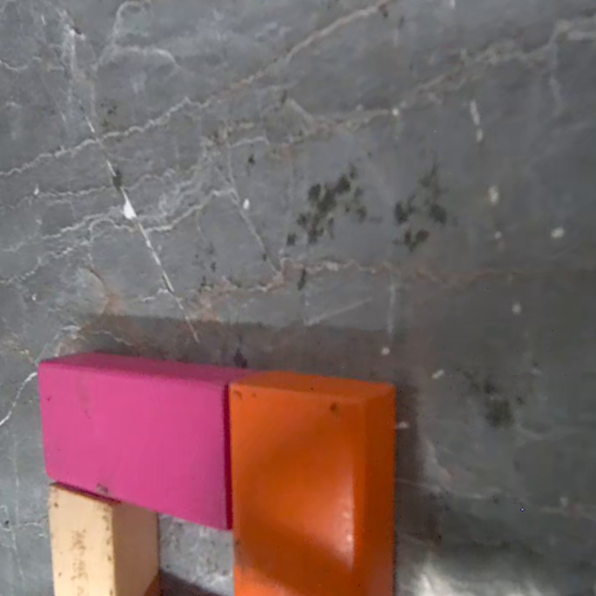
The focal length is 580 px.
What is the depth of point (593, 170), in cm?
8.7
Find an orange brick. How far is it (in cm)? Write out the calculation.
Position in the image: (309, 425)
Edges: (236, 560), (393, 560)
Size in the image = 393 - 236 = 157 px
Real size ≈ 3.0 cm
Distance from the camera = focal length * real size / size in the image = 580 * 3.0 / 157 = 11.1 cm
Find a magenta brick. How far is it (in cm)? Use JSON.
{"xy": [129, 415], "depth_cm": 12.7}
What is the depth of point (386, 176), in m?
0.10
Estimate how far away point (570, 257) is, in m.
0.09
